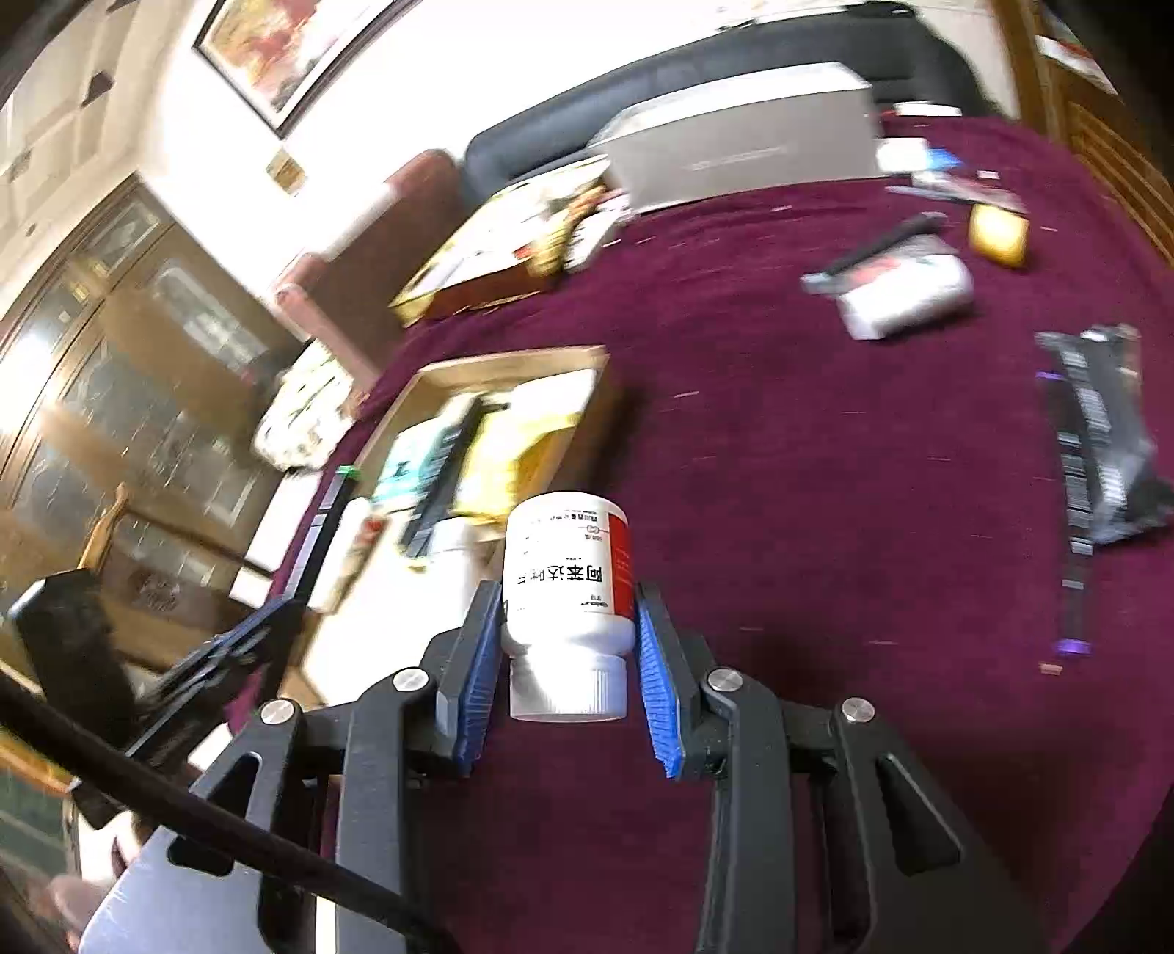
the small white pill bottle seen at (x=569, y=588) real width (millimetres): 31
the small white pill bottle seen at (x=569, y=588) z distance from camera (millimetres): 101
